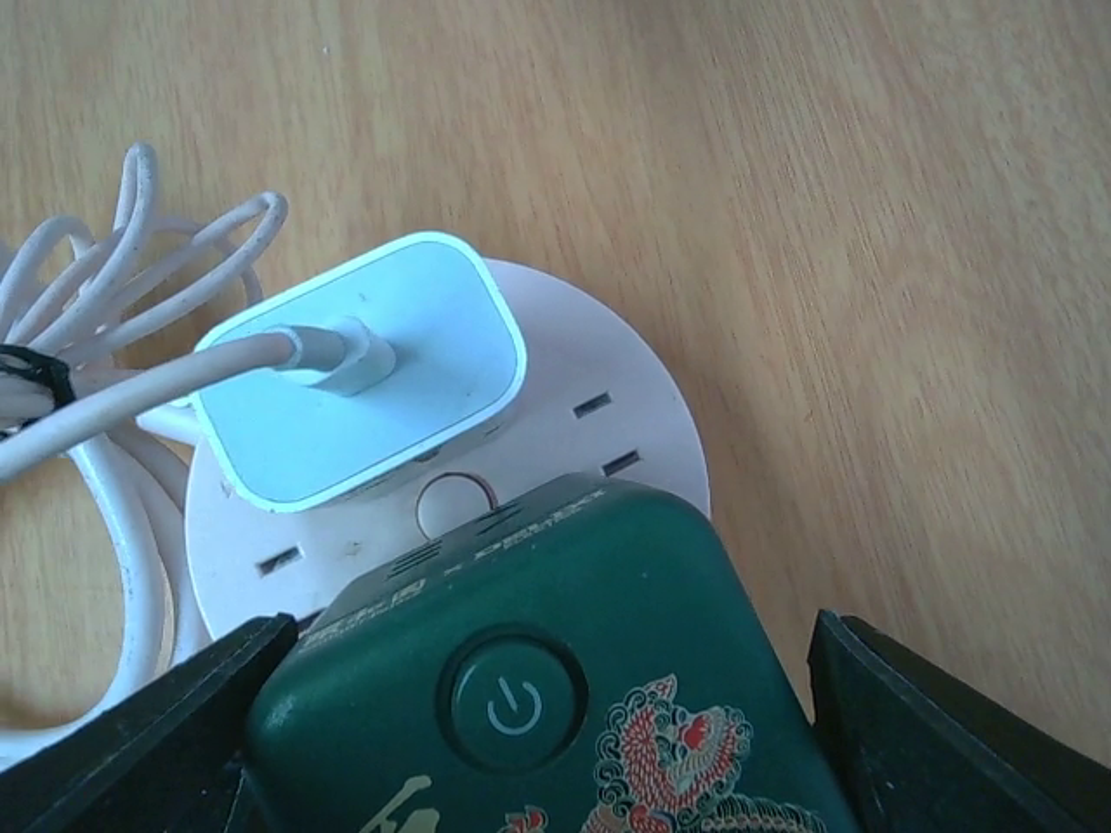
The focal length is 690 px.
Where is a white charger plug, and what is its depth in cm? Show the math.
Location: (299, 438)
Opposite edges: (212, 445), (507, 308)
Size in the image = √((507 − 212)² + (445 − 308)²) = 325 px
Actual size ≈ 4.9 cm
Distance = focal length × actual size ÷ size in the image = 690 × 4.9 ÷ 325 = 10.4 cm
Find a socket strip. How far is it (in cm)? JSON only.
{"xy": [599, 406], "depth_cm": 13.4}
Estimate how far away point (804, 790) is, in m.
0.071
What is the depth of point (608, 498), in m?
0.078
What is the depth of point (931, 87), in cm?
17.5
